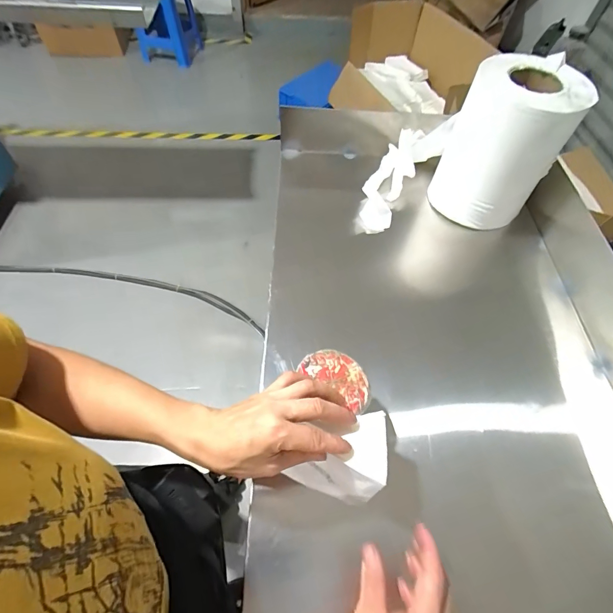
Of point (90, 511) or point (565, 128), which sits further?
point (565, 128)

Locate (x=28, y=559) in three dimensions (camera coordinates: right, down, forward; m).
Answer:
(-0.145, 0.131, 0.192)

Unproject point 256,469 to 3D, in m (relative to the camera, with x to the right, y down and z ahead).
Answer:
(-0.044, 0.143, 0.324)

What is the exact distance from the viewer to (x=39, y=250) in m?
1.81

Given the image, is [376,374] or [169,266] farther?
[169,266]

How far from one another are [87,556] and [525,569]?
1.802ft

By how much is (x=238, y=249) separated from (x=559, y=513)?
152.9 cm

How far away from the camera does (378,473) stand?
0.35 metres

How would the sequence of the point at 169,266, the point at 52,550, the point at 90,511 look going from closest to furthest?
1. the point at 52,550
2. the point at 90,511
3. the point at 169,266

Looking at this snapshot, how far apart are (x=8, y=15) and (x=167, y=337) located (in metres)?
1.14

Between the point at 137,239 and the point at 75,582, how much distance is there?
1.73m

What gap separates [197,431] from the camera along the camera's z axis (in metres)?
0.33

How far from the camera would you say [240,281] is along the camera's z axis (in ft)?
5.73

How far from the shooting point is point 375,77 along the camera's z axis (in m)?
1.95

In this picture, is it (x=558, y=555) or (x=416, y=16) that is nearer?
(x=558, y=555)

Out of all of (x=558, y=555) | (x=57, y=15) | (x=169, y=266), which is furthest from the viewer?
(x=169, y=266)

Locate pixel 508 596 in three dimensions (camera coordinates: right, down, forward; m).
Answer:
(0.269, 0.386, 0.497)

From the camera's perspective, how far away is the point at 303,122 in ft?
2.38

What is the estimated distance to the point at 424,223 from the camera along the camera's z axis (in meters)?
0.76

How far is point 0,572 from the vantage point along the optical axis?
178 millimetres

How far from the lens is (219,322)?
157.3 centimetres

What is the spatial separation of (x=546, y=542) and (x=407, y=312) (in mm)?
477

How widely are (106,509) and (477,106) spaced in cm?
71.1
